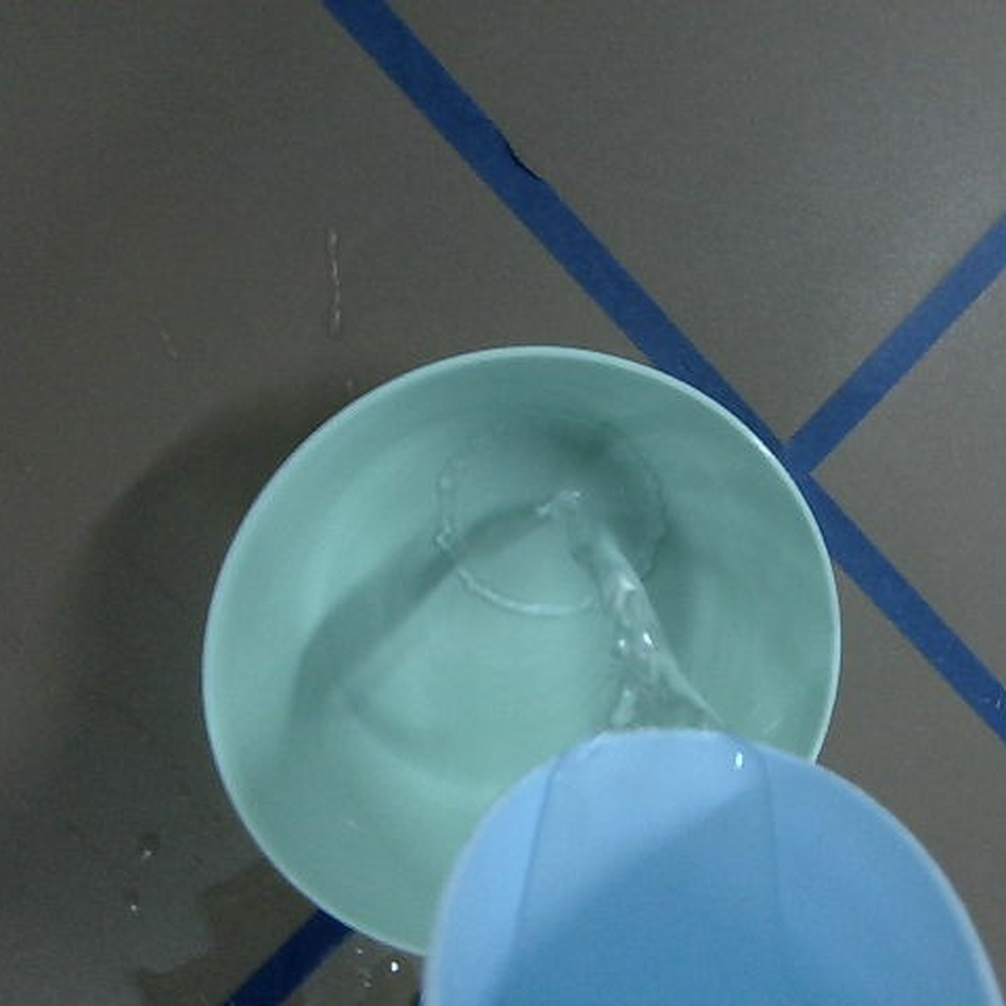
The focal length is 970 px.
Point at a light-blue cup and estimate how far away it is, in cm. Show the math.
Position in the image: (692, 843)
Opposite edges: (455, 868), (937, 868)
Size in pixels = 937 − 455 = 482 px
Physical size ≈ 7.9 cm
Distance from the camera = focal length × physical size ÷ size in pixels = 970 × 7.9 ÷ 482 = 15.9 cm
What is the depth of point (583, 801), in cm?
15.7
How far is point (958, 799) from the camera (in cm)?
25.2
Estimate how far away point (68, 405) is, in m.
0.20
